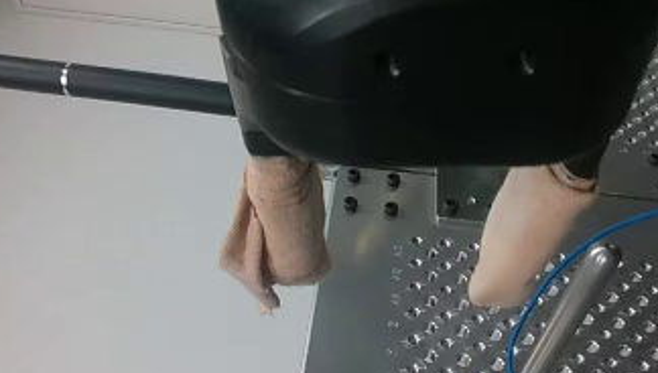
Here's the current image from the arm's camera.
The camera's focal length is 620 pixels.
Operator: Pixel (228, 142) or the metal post at (549, 341): which one is nearer the camera?
Robot: metal post at (549, 341)
Operator: I want to know how far pixel (352, 234) is from the camera. Use millimeters.
Robot: 426
Operator: which of pixel (92, 157) and pixel (598, 333) does the camera see from farther away
Robot: pixel (92, 157)
